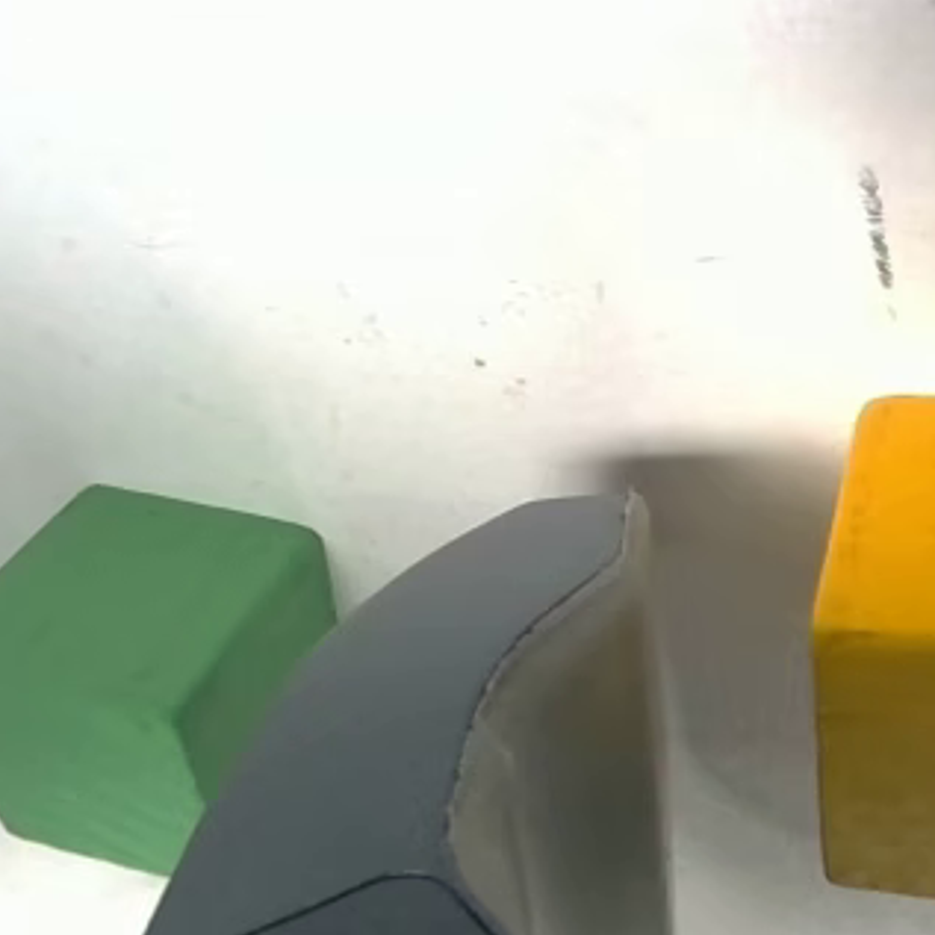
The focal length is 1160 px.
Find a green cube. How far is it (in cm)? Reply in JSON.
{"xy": [101, 682], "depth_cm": 14.9}
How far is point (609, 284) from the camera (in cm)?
13.3
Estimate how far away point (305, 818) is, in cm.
8.1
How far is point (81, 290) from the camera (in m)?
0.154
